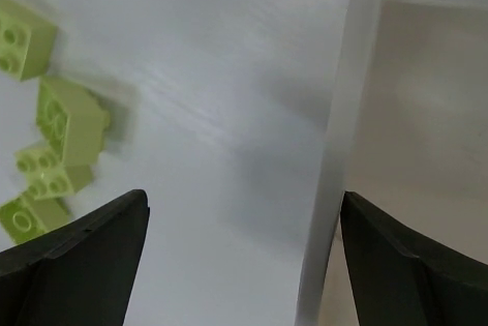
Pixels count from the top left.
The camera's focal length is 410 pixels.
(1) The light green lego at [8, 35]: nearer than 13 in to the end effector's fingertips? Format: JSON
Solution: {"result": true}
